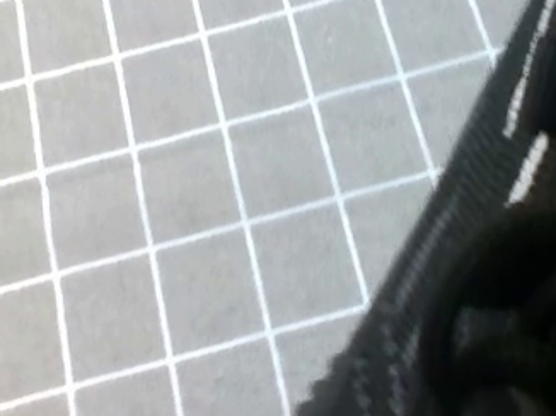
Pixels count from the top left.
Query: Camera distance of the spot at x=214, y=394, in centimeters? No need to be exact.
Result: 39 centimeters
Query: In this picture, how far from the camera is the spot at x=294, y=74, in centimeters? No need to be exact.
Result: 45 centimeters
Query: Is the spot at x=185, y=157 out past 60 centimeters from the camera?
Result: No
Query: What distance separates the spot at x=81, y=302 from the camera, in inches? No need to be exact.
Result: 16 inches
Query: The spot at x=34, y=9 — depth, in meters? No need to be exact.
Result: 0.49 meters
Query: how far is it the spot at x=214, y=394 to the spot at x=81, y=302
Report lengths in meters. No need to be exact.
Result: 0.07 meters
